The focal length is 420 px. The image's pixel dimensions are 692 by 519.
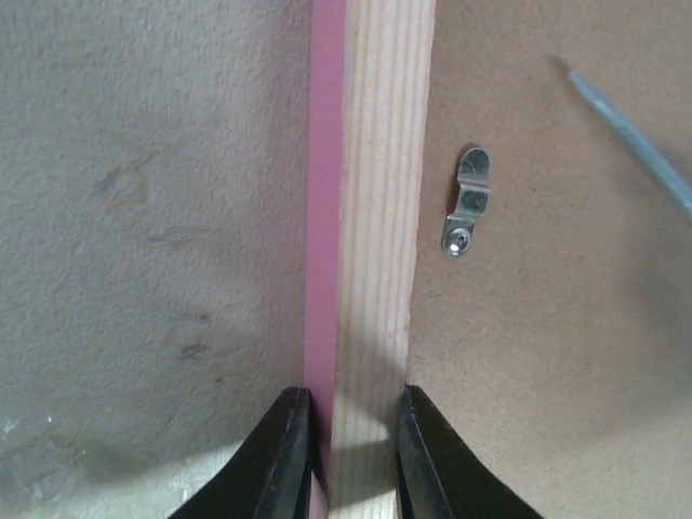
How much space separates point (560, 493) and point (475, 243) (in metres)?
0.095

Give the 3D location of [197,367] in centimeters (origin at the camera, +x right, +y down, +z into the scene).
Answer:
(-3.1, 2.2, 8.7)

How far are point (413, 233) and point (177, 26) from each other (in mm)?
54

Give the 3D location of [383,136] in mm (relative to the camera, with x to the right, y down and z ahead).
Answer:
(6, -20, 67)

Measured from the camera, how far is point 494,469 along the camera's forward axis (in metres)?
0.119

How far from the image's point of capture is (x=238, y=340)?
89 mm

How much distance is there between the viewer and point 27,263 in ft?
0.235

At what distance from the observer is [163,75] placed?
0.072 metres

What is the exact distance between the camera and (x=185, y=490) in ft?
0.304

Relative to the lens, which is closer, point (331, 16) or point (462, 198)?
point (331, 16)

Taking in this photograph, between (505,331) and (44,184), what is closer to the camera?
(44,184)

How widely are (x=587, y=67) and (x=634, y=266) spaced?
57 millimetres

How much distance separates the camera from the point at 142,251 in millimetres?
78

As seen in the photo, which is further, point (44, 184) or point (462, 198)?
point (462, 198)

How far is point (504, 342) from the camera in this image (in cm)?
10.7

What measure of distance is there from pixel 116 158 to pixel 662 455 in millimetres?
193

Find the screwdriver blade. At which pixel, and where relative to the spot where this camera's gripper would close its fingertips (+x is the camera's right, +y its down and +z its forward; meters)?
(638, 142), offset (0.072, -0.064, 0.010)

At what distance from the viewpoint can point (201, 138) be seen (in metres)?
0.077
